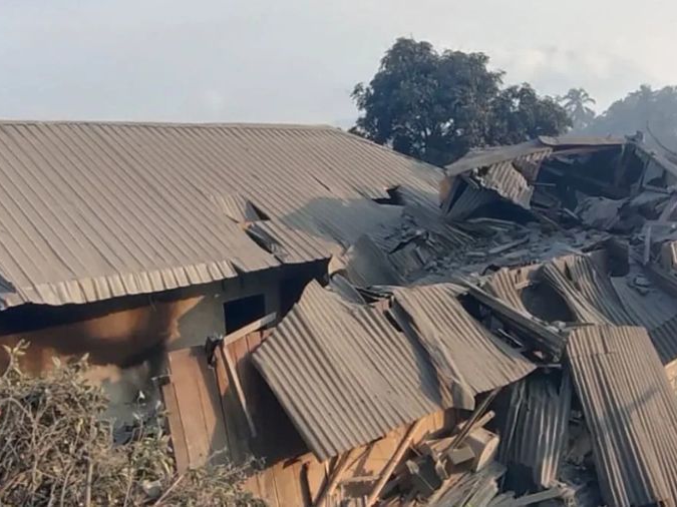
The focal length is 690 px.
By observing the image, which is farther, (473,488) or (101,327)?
(101,327)

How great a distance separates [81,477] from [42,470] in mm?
245

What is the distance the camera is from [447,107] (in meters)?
20.6

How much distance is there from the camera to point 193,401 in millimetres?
6233

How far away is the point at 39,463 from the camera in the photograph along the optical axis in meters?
4.26

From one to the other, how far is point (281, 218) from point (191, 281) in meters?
2.56

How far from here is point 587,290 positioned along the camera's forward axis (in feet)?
33.1

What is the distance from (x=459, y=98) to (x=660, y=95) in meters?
45.3

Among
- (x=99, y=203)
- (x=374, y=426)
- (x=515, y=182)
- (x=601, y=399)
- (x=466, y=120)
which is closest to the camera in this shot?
(x=374, y=426)

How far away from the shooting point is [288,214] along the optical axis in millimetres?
11339

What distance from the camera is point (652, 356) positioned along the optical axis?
29.9 feet

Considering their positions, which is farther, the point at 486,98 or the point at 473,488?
the point at 486,98

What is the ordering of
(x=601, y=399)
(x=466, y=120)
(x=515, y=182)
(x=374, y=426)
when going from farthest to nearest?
(x=466, y=120) > (x=515, y=182) > (x=601, y=399) > (x=374, y=426)

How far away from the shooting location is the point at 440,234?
41.2 ft

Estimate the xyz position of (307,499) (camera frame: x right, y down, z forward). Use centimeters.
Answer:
(-31, 243, 681)

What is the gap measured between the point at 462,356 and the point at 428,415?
0.92 metres

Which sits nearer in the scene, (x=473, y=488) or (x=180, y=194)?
(x=473, y=488)

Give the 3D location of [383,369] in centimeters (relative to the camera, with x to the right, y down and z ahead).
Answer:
(47, 121, 723)

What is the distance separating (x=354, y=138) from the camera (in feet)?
56.2

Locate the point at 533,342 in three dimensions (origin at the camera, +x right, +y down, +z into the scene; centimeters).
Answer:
(237, 108, 844)

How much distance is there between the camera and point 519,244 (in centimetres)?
1197

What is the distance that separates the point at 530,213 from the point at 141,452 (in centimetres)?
990

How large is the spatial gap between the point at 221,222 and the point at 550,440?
18.1 ft
